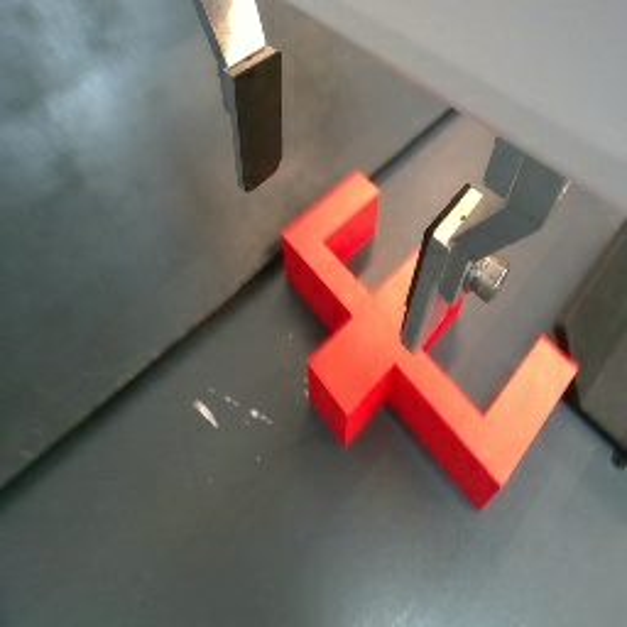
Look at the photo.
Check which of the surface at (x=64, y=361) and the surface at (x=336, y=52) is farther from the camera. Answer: Seen from the camera, of the surface at (x=64, y=361) and the surface at (x=336, y=52) the further one is the surface at (x=336, y=52).
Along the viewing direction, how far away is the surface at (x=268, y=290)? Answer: The camera is separated from the surface at (x=268, y=290) by 25.6 centimeters.
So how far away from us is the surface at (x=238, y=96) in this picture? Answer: The range from the camera to the surface at (x=238, y=96) is 13.5 centimeters.
